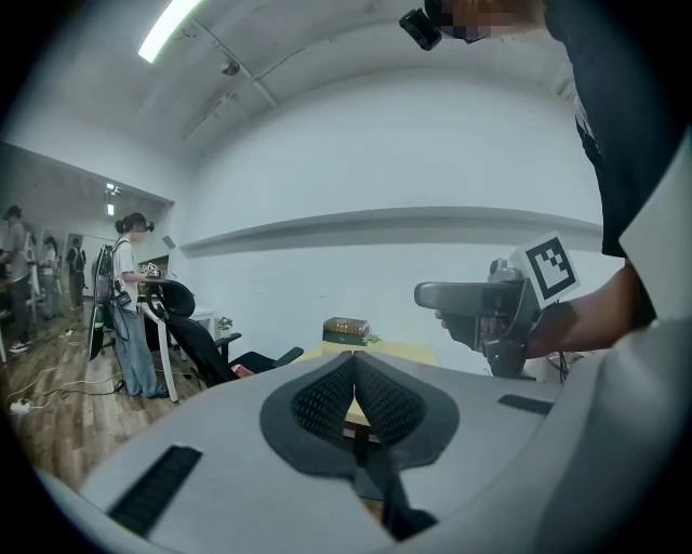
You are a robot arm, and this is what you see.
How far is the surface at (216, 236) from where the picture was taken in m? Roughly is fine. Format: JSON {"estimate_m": 1.3}
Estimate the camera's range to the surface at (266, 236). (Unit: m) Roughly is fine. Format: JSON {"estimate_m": 1.3}
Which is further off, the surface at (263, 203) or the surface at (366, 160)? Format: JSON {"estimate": "surface at (263, 203)"}
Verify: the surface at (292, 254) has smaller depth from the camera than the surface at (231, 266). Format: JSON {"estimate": true}
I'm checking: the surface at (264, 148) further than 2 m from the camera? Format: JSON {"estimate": false}
